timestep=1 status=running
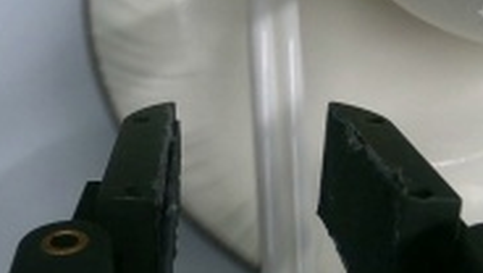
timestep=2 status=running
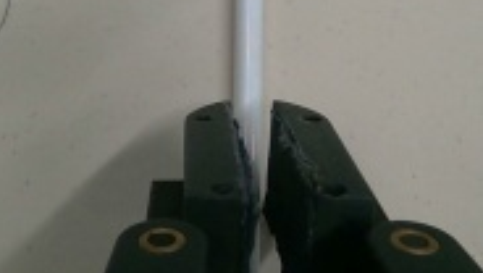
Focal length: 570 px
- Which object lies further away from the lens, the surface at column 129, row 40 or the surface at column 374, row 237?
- The surface at column 129, row 40 is farther.
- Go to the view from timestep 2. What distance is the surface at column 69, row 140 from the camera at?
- It's roughly 11.4 centimetres from the lens.
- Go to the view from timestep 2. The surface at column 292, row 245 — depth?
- About 8.3 centimetres from the camera.
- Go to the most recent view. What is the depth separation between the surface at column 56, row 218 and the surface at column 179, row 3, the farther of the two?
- The surface at column 179, row 3 is 2.0 centimetres farther back.
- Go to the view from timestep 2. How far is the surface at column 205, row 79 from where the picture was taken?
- Estimated at 12.3 centimetres.
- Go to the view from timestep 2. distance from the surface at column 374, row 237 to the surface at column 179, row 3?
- 7.7 centimetres or so.
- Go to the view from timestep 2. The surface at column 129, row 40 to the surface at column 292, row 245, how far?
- ~6.4 centimetres
